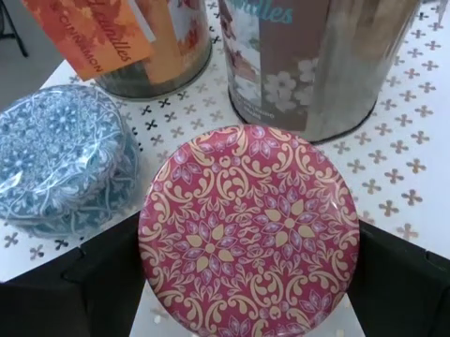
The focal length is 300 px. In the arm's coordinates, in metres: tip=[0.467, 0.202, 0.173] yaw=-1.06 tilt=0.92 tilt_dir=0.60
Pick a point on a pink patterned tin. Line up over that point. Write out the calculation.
Pink patterned tin: at (250, 223)
Spot straight below the gripper: (240, 224)
Gap right in the image ≈ 0.004 m
Gap up in the image ≈ -0.010 m
Image right, in the arm's axes = (cos(yaw), sin(yaw)) = (cos(-1.06), sin(-1.06)) = (0.489, -0.872)
Image up, in the arm's axes = (-sin(yaw), cos(yaw)) = (0.872, 0.489)
Move = gap right × image right + gap up × image up = 0.004 × (0.489, -0.872) + (-0.010) × (0.872, 0.489) = (-0.007, -0.008) m
New position = tip + move = (0.467, 0.202) + (-0.007, -0.008) = (0.460, 0.194) m
Length of the move = √((-0.007)² + (-0.008)²) = 0.011 m
Lined up before moving (within 0.02 m)? 0.011 < 0.02, so yes
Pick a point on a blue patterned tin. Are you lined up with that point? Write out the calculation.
Blue patterned tin: at (51, 161)
Spot straight below the gripper: (240, 224)
Gap right in the image ≈ -0.067 m
Gap up in the image ≈ 0.018 m
Image right, in the arm's axes = (cos(yaw), sin(yaw)) = (cos(-1.06), sin(-1.06)) = (0.489, -0.872)
Image up, in the arm's axes = (-sin(yaw), cos(yaw)) = (0.872, 0.489)
Move = gap right × image right + gap up × image up = -0.067 × (0.489, -0.872) + 0.018 × (0.872, 0.489) = (-0.017, 0.067) m
New position = tip + move = (0.467, 0.202) + (-0.017, 0.067) = (0.450, 0.269) m
Length of the move = √((-0.017)² + 0.067²) = 0.069 m
Lined up (within 0.02 m)? 0.069 ≥ 0.02, so no
